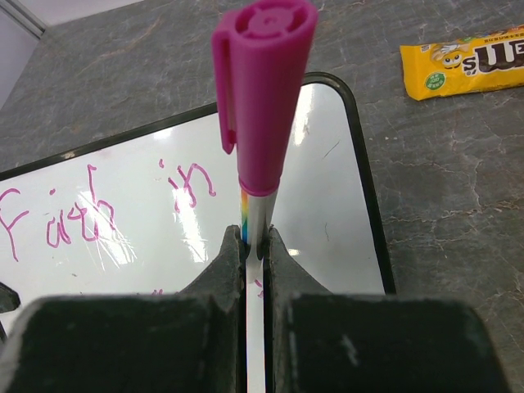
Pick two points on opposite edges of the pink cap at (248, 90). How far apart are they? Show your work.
Physical size: about 1.4 cm
Edge pixels: (216, 83), (296, 101)
Size in pixels = sqrt((296 - 216)^2 + (101 - 83)^2) = 82 px
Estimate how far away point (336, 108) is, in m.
0.165
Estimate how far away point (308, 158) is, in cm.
17.3
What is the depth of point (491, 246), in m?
0.225
